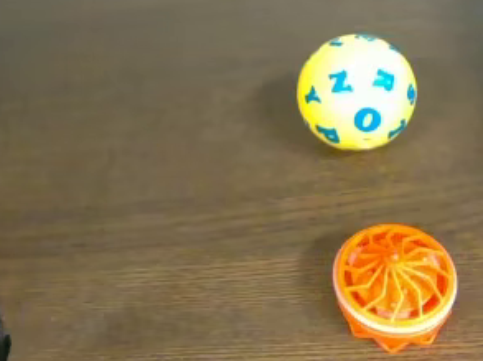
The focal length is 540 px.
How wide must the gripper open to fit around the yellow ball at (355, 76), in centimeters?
roughly 6.2 centimeters
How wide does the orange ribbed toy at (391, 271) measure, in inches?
roughly 2.0 inches
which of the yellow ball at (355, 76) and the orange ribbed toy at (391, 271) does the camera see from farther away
the yellow ball
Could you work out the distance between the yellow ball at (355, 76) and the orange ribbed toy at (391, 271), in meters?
roughly 0.099 meters
